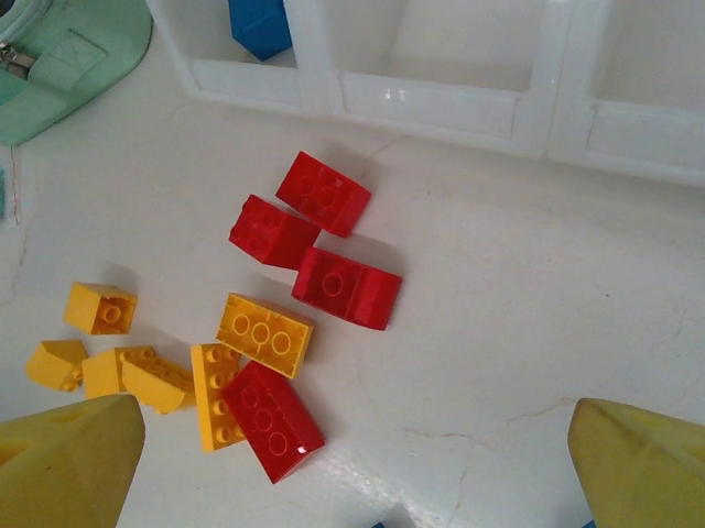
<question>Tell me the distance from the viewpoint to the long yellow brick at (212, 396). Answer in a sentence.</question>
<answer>From the viewpoint of this photo, the long yellow brick at (212, 396) is 262 millimetres away.</answer>
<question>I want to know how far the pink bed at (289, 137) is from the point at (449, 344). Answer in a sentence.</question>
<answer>The camera can't see the pink bed from here.</answer>
